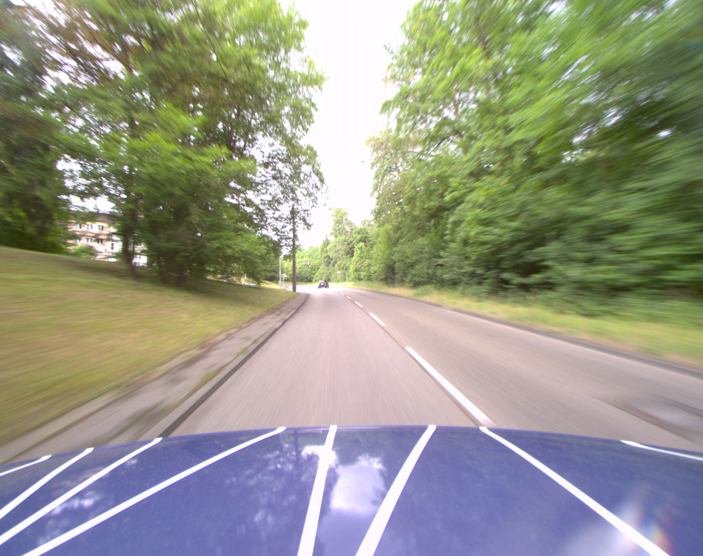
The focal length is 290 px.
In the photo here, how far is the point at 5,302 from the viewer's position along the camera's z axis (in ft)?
18.3

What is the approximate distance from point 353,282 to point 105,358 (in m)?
41.4

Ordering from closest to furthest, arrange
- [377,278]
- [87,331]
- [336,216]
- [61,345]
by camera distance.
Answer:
[61,345] < [87,331] < [377,278] < [336,216]

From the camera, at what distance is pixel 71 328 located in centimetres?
551

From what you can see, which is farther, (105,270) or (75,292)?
(105,270)

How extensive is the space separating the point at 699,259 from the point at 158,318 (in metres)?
12.0

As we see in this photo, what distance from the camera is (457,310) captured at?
12115mm

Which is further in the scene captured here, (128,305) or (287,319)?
(287,319)

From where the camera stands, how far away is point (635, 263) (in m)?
7.61

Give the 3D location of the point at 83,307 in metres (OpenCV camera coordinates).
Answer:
(-6.66, 0.72, 6.83)

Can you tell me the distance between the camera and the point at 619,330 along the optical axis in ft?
20.3

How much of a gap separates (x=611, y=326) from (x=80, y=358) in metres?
10.6

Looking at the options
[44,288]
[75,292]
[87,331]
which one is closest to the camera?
[87,331]

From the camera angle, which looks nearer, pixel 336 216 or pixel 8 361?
pixel 8 361

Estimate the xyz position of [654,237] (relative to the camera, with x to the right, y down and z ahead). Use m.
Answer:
(5.62, -0.76, 5.83)

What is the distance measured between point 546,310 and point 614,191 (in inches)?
143

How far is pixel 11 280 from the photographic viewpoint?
22.9 feet

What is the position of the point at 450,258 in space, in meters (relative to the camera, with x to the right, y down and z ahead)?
(5.15, -1.01, 15.70)

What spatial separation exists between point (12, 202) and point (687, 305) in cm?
2993

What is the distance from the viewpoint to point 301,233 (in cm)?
2375

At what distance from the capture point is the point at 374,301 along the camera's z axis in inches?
759

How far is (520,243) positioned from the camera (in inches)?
410

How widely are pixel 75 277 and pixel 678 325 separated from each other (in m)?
16.0
